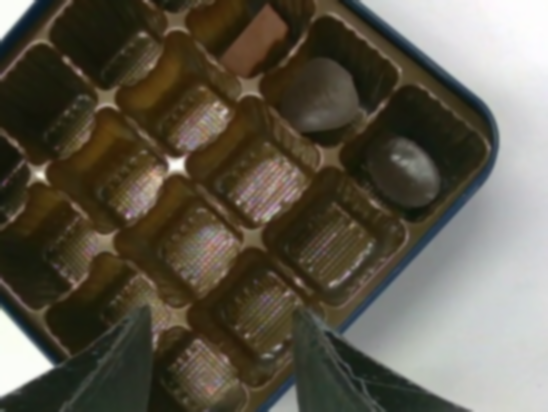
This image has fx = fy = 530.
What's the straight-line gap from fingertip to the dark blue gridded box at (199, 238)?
~0.106 metres.

